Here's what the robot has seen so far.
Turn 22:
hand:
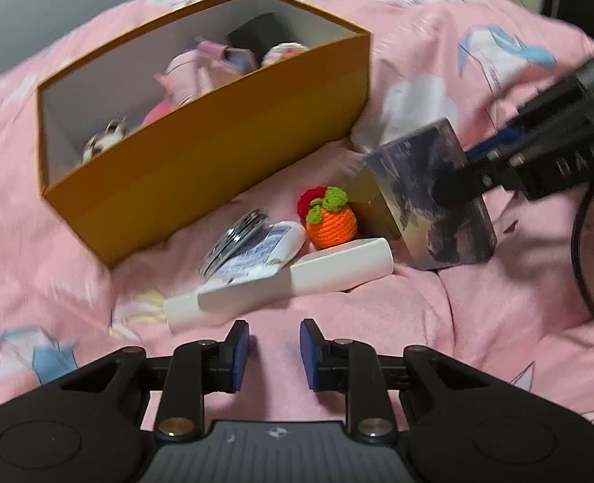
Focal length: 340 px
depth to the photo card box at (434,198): 18.6 cm
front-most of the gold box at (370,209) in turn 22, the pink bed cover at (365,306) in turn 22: The pink bed cover
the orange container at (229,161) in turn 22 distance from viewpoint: 27.4 cm
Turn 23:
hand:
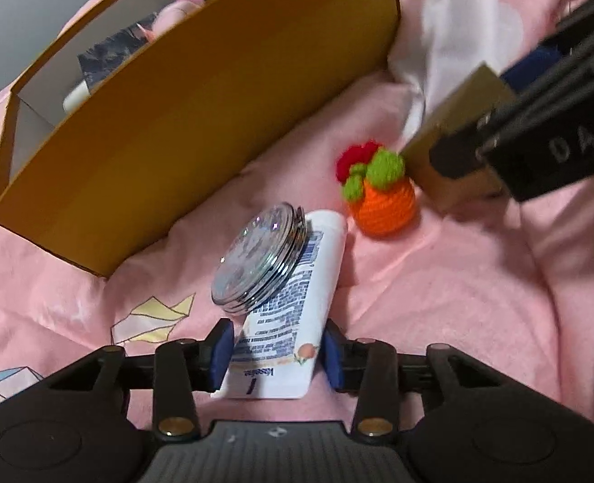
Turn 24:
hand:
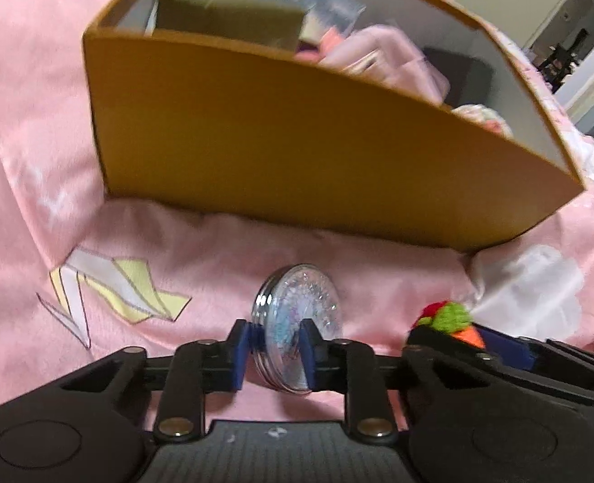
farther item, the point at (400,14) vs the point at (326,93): The point at (400,14)
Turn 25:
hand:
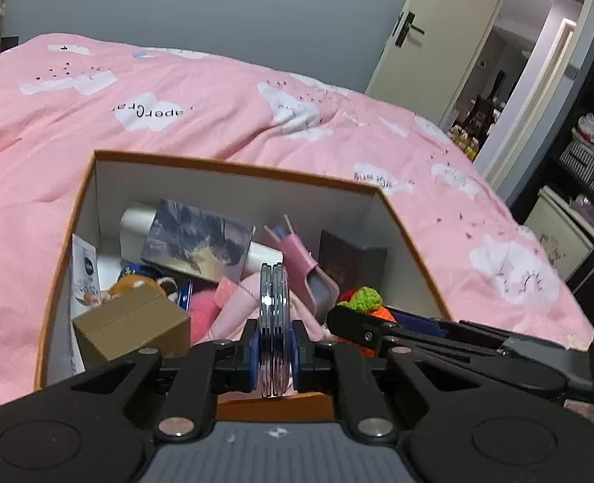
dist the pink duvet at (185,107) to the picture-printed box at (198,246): 36.9 cm
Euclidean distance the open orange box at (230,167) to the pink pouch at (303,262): 11.0 cm
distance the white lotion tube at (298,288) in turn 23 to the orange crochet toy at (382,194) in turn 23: 6.9 cm
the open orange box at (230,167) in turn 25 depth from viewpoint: 30.6 cm
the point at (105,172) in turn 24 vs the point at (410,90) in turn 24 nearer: The point at (105,172) in turn 24
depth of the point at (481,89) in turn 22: 25.9 cm
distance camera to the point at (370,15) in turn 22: 35.8 cm
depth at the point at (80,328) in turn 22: 22.5 cm
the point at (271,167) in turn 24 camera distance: 16.2 cm
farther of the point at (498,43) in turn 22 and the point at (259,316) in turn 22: The point at (498,43) in turn 22
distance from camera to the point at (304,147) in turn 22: 31.8 cm
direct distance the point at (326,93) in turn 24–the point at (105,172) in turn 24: 12.1 cm
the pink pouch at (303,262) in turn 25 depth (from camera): 31.1 cm
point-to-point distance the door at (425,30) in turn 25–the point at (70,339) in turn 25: 241.8 cm
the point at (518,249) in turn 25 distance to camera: 51.2 cm
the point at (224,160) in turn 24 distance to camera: 15.5 cm
